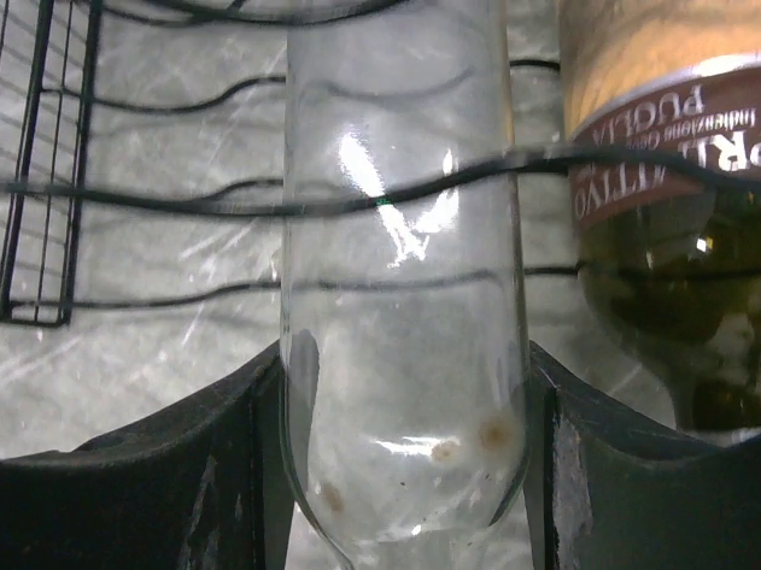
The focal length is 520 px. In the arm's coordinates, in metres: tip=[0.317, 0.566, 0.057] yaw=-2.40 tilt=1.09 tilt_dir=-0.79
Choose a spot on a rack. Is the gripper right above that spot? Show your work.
Rack: pixel (3, 125)
Spot straight below the gripper: (416, 352)
Offset right in the image ≈ -0.185 m
Offset up in the image ≈ 0.102 m
Image right, in the arm's axes = (cos(yaw), sin(yaw)) = (cos(-2.40), sin(-2.40)) = (-0.737, -0.675)
Image up, in the arm's axes = (-sin(yaw), cos(yaw)) = (0.675, -0.737)
Move = offset right × image right + offset up × image up = -0.185 × (-0.737, -0.675) + 0.102 × (0.675, -0.737) = (0.205, 0.050) m
Goal = tip + move = (0.317, 0.566) + (0.205, 0.050) = (0.522, 0.616) m
Length of the move = √(0.205² + 0.050²) = 0.211 m
Lined up (within 0.02 m)? 0.211 ≥ 0.02, so no
